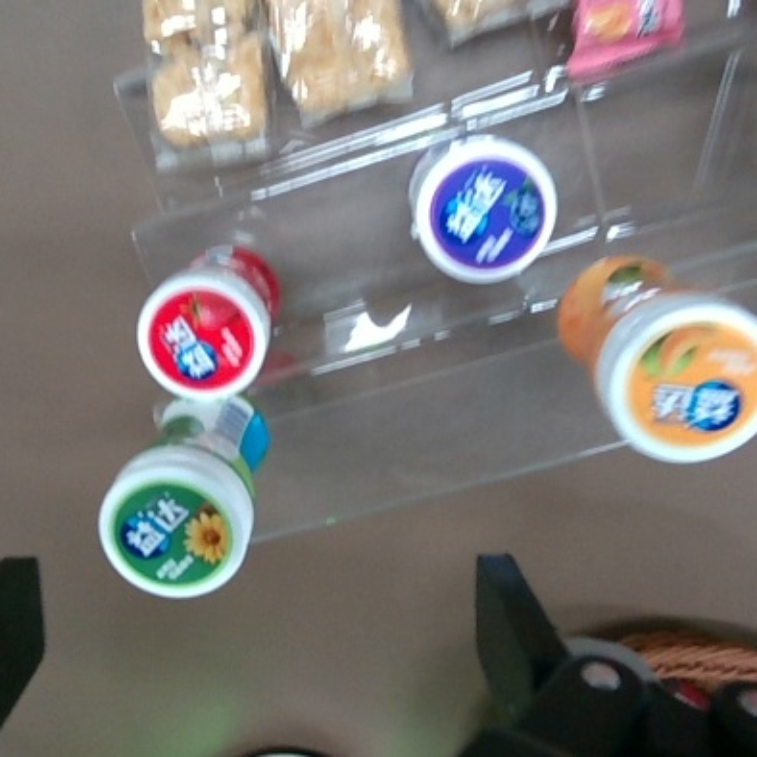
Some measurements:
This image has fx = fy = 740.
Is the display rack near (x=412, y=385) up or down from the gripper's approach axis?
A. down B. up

A.

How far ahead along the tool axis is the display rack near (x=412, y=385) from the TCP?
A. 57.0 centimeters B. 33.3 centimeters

B.

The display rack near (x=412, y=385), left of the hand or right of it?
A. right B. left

A.

